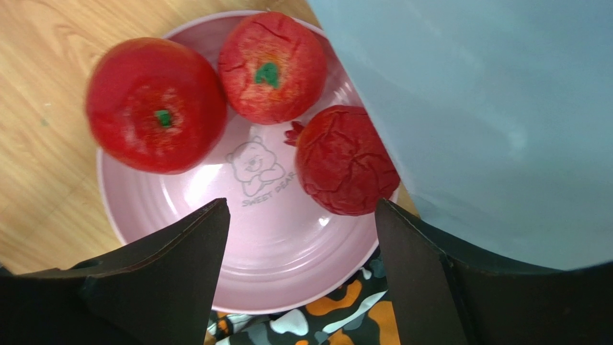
Please compute the straight-line distance between the bag located at [489, 122] and the pink plate located at [273, 237].
approximately 17.2 cm
What is the direct line distance between the spot at pixel [83, 130] and the spot at pixel [540, 163]?
approximately 32.6 cm
How much distance separates the camera from the bag located at [489, 122]?
approximately 21.0 cm
Not the pixel distance, the real one: how far is the spot at pixel [322, 63] from the spot at pixel [25, 101]?
approximately 22.4 cm
